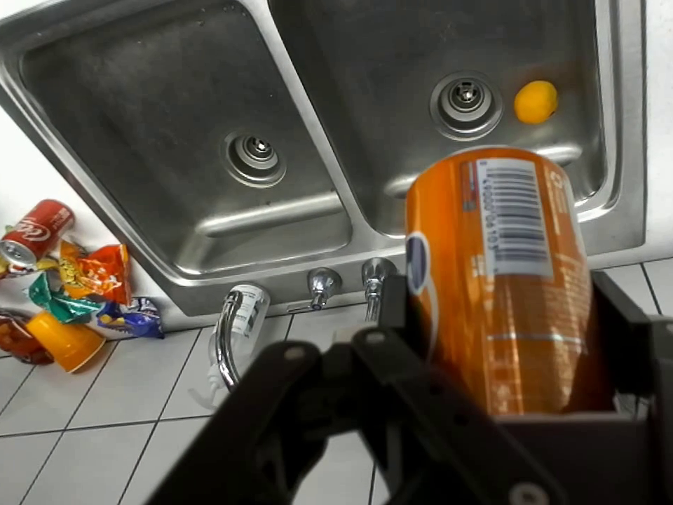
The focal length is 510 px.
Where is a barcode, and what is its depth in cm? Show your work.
Position in the image: (516, 244)
Opposite edges: (481, 221), (543, 215)
Size in the image = √((543 − 481)² + (221 − 215)²) = 62 px
Real size ≈ 1.8 cm
Distance = focal length × real size ÷ size in the image = 510 × 1.8 ÷ 62 = 14.8 cm
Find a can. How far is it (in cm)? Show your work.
Position in the image: (500, 285)
Opposite edges: (413, 303), (588, 269)
Size in the image = √((588 − 413)² + (303 − 269)²) = 178 px
Real size ≈ 5.1 cm
Distance = focal length × real size ÷ size in the image = 510 × 5.1 ÷ 178 = 14.6 cm
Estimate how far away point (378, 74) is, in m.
0.767
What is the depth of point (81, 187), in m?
0.796
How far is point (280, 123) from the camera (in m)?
0.851
